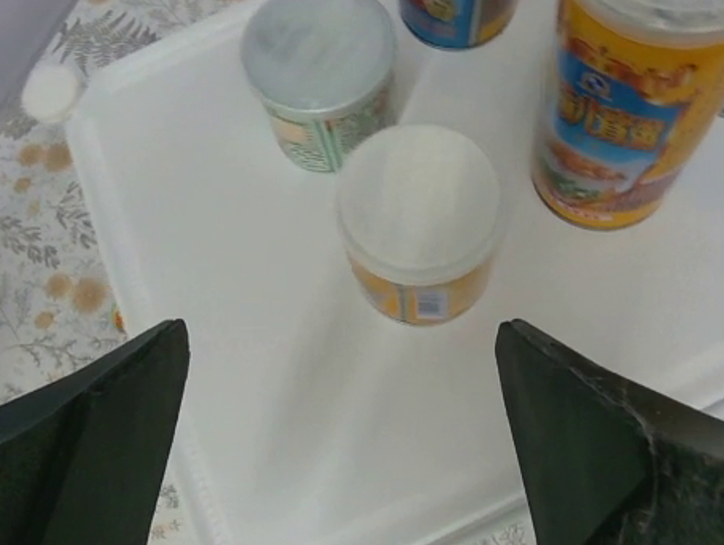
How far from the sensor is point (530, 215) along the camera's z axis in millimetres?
302

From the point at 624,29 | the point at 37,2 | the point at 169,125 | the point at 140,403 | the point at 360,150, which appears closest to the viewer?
the point at 140,403

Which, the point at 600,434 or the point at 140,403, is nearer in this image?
the point at 600,434

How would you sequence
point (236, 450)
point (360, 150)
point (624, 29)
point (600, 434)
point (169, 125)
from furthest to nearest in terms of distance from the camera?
point (169, 125), point (236, 450), point (360, 150), point (624, 29), point (600, 434)

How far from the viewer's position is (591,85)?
20.5 cm

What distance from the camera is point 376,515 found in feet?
0.867

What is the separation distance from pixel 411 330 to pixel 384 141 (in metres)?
0.091

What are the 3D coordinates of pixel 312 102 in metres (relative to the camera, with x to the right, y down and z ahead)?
(-0.021, -0.071, 0.258)

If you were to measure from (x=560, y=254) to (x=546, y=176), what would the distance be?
0.038 metres

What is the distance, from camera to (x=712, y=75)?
0.185m

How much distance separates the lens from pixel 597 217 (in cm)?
28.1

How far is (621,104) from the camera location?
0.205 metres

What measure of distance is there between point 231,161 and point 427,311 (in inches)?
5.43

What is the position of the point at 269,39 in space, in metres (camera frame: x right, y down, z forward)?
(-0.041, -0.103, 0.269)

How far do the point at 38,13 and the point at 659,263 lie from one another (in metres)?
0.831

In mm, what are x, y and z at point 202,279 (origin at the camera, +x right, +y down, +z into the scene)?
(-79, 3, 308)

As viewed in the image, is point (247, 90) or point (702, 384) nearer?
point (702, 384)

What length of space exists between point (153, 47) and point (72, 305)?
0.397 metres

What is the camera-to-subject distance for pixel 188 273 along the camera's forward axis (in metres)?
0.310

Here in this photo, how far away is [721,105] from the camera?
0.681ft

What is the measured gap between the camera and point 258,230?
315mm

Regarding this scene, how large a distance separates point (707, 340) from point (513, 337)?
0.588 feet
